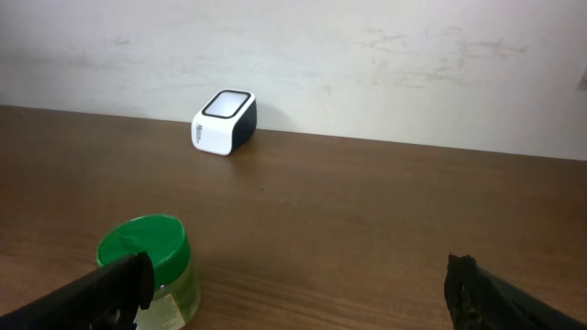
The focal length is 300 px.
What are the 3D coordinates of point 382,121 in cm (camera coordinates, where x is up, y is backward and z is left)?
(8.5, -59.4, -18.2)

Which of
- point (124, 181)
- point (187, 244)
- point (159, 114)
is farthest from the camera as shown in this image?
point (159, 114)

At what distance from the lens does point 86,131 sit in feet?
2.122

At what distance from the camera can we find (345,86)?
579 mm

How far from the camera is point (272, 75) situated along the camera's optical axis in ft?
1.974

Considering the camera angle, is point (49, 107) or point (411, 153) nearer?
point (411, 153)

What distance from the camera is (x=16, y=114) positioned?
747 mm

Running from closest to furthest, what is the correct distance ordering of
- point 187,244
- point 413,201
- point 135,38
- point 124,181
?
1. point 187,244
2. point 413,201
3. point 124,181
4. point 135,38

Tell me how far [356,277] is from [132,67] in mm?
651

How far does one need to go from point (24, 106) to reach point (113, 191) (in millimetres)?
610

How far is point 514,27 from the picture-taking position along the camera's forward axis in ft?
1.553

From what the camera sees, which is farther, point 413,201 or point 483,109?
point 483,109

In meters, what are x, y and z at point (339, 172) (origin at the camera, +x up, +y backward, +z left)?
(-0.015, -0.496, -0.081)

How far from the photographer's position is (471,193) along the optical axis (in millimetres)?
443

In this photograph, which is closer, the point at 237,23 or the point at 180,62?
the point at 237,23

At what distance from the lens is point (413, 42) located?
20.37 inches

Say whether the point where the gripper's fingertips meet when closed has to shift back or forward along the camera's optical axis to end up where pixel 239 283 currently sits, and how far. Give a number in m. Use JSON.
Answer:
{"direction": "forward", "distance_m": 0.205}

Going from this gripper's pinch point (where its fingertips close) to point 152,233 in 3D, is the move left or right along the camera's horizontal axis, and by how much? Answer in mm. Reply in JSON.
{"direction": "left", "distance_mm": 113}

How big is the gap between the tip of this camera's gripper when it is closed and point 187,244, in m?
0.175

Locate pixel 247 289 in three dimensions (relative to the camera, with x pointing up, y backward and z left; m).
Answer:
(-0.124, -0.293, 0.043)

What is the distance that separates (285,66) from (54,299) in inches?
22.46

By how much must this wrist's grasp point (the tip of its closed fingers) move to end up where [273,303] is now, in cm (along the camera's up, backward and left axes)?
(-9.7, -18.5, 1.6)

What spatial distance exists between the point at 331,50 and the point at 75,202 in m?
0.485

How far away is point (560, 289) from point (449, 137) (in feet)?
1.098

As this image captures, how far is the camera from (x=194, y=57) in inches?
24.53

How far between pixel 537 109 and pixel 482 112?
0.086 metres

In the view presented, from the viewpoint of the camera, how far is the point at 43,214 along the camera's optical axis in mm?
394
